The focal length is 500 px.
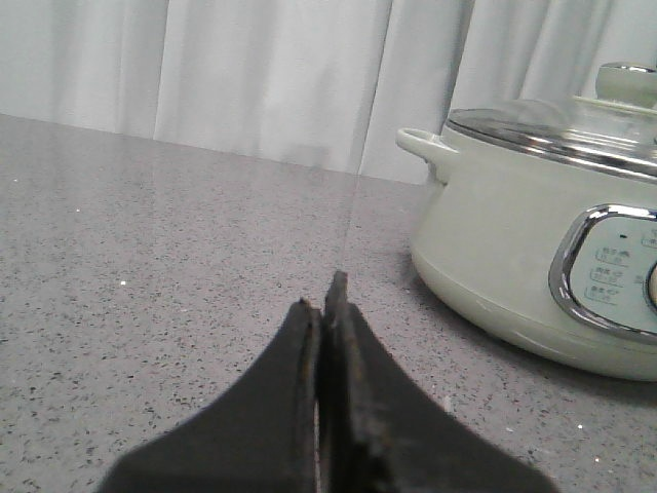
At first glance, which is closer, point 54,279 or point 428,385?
point 428,385

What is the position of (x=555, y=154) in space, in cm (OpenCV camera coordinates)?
(13.0, -4.0, 29.1)

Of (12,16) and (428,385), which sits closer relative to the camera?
(428,385)

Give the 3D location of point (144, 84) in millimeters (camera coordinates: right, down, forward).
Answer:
(-270, -202, 738)

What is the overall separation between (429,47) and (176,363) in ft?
1.970

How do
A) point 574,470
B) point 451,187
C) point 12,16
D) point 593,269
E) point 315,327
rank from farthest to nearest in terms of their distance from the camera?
point 12,16
point 451,187
point 593,269
point 574,470
point 315,327

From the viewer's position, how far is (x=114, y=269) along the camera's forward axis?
1.182 feet

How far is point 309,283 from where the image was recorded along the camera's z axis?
38.8cm

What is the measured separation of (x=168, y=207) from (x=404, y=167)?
1.324ft

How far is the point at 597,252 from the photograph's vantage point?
0.918ft

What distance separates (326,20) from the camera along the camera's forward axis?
0.711 meters

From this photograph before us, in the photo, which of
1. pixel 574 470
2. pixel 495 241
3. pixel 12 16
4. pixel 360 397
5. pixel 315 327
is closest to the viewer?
pixel 360 397

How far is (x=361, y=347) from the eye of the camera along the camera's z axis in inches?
3.63

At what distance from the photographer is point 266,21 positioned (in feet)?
2.340

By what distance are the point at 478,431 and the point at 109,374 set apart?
0.188 m

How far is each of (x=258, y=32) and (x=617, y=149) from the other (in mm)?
554

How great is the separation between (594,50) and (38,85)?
811mm

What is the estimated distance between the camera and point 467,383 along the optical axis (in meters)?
0.296

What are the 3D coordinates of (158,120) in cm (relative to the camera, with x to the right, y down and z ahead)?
(-25.6, -15.4, 75.8)

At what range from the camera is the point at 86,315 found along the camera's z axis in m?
0.300

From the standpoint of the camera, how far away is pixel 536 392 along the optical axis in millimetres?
299

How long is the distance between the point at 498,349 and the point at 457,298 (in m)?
0.043

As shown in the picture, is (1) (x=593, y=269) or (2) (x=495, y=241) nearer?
(1) (x=593, y=269)
